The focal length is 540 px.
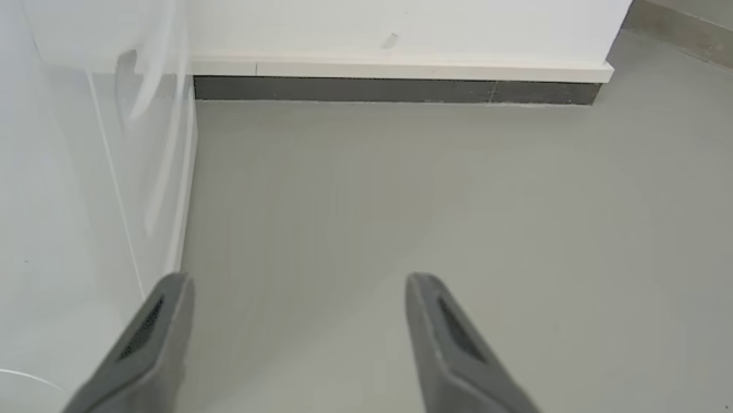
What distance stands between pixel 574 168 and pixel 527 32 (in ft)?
0.737

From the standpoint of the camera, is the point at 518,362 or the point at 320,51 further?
the point at 320,51

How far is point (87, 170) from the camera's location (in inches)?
10.72

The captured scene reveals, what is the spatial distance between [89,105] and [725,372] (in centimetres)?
67.5

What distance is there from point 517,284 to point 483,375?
0.614 metres

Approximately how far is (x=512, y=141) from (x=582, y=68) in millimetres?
169

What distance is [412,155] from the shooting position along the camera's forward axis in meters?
0.846

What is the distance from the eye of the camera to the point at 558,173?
0.849 metres

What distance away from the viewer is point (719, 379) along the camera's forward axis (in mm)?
607

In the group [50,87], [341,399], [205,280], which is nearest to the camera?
[50,87]

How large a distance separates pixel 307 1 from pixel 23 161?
65.5 centimetres

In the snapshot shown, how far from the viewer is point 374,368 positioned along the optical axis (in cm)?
55.9

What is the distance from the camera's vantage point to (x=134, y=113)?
1.282 ft

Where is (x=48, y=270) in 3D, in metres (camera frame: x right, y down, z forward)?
(-0.185, 0.036, 0.290)

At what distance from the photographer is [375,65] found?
88.7 centimetres

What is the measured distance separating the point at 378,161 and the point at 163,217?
0.388m

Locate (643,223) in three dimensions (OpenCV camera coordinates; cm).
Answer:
(37.3, 2.6, 78.5)

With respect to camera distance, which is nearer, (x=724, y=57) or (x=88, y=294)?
(x=88, y=294)

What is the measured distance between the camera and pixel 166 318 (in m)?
0.093

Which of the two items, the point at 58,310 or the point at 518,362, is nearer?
the point at 58,310

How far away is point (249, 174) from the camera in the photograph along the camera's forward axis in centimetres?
77.5

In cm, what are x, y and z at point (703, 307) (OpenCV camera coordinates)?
(39.8, 12.2, 68.2)

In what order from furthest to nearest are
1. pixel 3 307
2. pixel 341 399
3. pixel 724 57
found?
pixel 724 57 → pixel 341 399 → pixel 3 307
